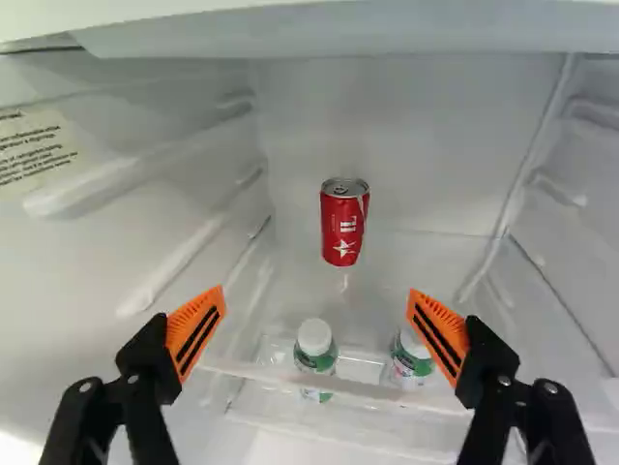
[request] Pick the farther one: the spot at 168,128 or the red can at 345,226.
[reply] the red can at 345,226
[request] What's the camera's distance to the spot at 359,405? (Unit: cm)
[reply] approx. 32.8 centimeters
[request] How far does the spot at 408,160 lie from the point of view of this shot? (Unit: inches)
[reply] approx. 12.9 inches
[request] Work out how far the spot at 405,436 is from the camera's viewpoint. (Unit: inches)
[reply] approx. 11.9 inches
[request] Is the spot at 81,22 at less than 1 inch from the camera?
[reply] nope
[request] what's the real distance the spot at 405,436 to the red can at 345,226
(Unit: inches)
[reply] approx. 11.4 inches
